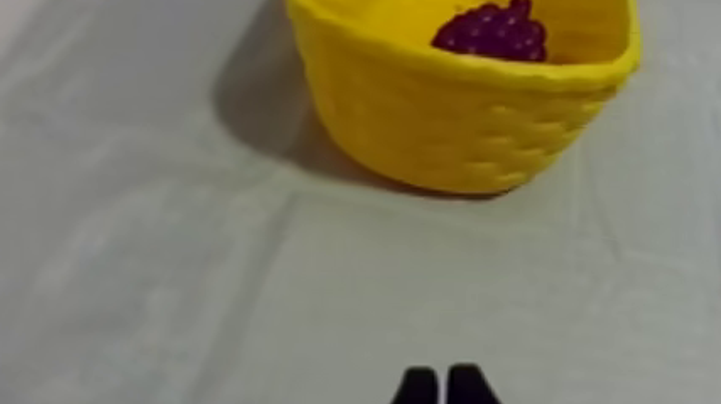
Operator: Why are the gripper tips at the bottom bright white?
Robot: They aren't white; the gripper tips are dark, nearly black.
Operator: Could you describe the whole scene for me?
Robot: A yellow container with a woven-looking texture sits near the top of the view, partly cut off by the frame, with a shiny purple bunch that looks like toy grapes inside. It rests on a pale, slightly creased covering, and a shadow falls to its left. Two dark gripper tips poke in from the bottom edge.
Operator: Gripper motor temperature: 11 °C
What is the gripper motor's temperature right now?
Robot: The gripper motor is at 11 °C.
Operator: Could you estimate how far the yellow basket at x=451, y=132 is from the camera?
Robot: 33.0cm
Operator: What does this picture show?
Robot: It shows a yellow container holding a purple, grape-like bunch on a pale grey-white surface, with two dark gripper tips at the bottom edge.
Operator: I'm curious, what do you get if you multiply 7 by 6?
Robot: Forty-two
